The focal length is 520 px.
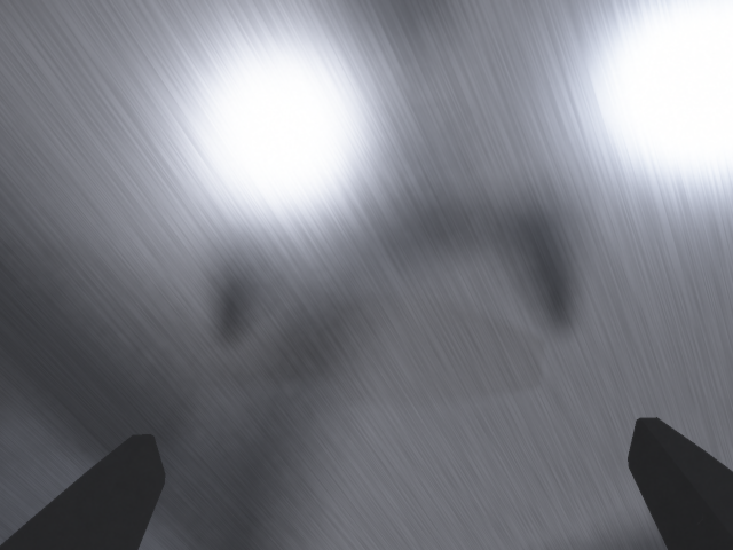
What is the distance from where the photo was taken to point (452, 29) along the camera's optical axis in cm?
10.0

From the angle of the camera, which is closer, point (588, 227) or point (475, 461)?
point (588, 227)

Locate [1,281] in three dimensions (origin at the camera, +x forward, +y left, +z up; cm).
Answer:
(12.8, 8.6, -0.1)

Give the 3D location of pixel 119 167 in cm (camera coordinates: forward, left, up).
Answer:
(11.5, 5.3, 2.3)

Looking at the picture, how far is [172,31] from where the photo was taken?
102 millimetres

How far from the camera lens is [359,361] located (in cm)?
13.5

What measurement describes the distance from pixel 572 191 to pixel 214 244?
0.08 metres

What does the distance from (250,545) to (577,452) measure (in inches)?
4.17

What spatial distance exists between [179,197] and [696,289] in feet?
0.41

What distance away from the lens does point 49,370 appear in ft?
0.46

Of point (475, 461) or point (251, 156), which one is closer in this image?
point (251, 156)

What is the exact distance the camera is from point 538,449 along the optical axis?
14.6 cm

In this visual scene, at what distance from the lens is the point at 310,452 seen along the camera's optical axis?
0.15 metres

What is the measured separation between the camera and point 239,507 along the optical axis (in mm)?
160

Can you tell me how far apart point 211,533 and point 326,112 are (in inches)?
5.29

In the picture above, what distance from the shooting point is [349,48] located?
4.02 inches
